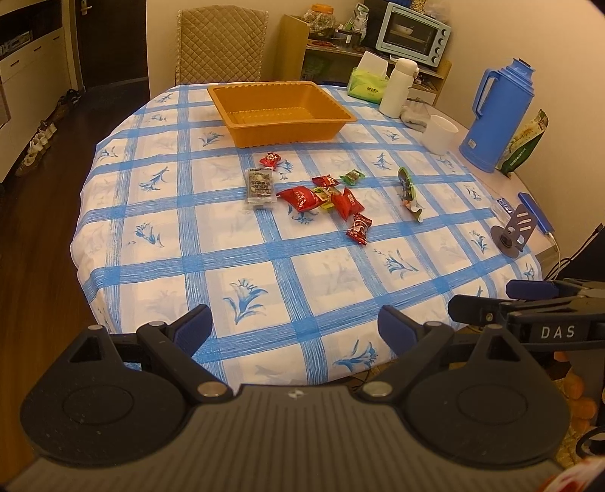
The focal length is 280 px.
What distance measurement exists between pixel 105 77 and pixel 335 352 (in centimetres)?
351.3

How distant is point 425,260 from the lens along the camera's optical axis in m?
0.419

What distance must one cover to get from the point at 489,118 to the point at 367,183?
475mm

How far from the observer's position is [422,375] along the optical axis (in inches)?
2.61

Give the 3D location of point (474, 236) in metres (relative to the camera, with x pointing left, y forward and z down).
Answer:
(-0.356, 0.481, -0.006)

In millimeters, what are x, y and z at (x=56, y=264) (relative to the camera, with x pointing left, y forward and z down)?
(1198, 1027, 123)

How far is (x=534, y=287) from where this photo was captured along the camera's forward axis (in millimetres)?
185

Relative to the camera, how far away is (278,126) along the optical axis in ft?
1.623

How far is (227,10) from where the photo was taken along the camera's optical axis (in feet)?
3.180

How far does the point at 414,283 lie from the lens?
386 millimetres

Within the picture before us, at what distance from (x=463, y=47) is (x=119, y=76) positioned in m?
3.233

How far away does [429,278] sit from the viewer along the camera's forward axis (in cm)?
39.6

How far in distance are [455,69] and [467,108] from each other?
0.854 feet

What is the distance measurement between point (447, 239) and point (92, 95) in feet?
11.096

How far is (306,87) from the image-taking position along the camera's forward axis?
646 millimetres

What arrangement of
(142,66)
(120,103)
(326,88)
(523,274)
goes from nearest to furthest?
(523,274) < (326,88) < (120,103) < (142,66)

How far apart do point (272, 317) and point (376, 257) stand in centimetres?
18.1

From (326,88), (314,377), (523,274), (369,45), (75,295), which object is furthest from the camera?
(369,45)

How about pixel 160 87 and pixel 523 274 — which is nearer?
pixel 523 274

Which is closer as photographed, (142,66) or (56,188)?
(56,188)

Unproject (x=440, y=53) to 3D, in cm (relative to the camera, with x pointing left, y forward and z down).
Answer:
(-85.0, 122.9, -109.6)

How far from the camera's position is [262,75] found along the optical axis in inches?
57.57

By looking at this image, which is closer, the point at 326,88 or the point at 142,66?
the point at 326,88
